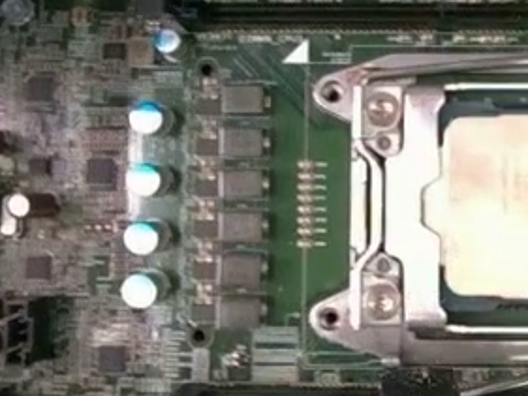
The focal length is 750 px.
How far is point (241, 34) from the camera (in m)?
0.191
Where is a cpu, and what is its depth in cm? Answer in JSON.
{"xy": [525, 207], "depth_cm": 17.7}
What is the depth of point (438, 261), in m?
0.177
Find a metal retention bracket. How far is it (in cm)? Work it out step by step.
Location: (378, 207)
Opposite edges: (511, 52), (524, 365)
Apparent size = √((524 − 511)² + (365 − 52)²) = 313 px
Real size ≈ 7.6 cm
Distance from the camera = focal length × real size ÷ apparent size = 750 × 7.6 ÷ 313 = 18.2 cm
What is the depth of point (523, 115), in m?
0.180
